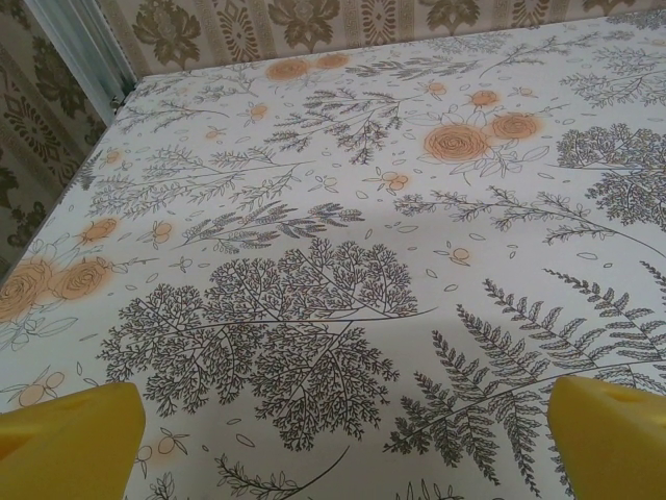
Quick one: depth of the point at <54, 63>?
Roughly 38.1 centimeters

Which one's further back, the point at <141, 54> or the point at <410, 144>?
The point at <141, 54>

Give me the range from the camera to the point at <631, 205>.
Roughly 21.0 centimeters

